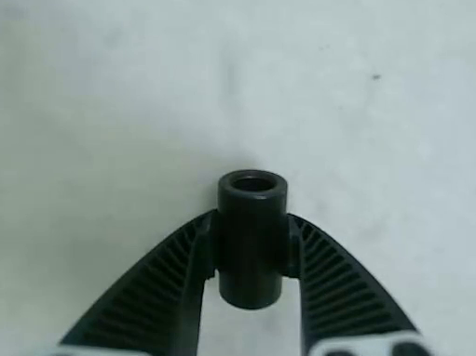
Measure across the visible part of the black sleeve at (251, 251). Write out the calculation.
True size ≈ 4.4 cm
Opposite edges: (251, 169), (251, 309)
Size in pixels = 309 - 169 = 140 px
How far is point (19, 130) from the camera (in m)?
0.137
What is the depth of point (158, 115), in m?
0.139
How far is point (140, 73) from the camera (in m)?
0.134
